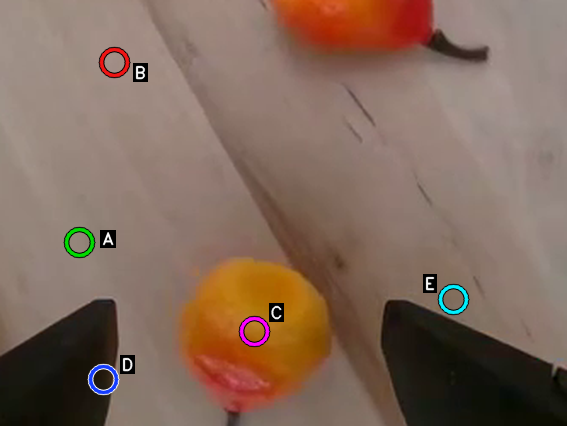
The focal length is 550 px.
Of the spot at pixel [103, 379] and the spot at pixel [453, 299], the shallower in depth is the spot at pixel [103, 379].
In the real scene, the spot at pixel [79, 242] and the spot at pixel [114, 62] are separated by 0.044 m, point to point.
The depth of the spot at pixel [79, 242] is 0.129 m.
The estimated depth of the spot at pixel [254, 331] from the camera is 0.106 m.
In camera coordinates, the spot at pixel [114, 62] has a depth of 0.128 m.
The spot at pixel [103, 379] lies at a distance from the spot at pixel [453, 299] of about 0.078 m.
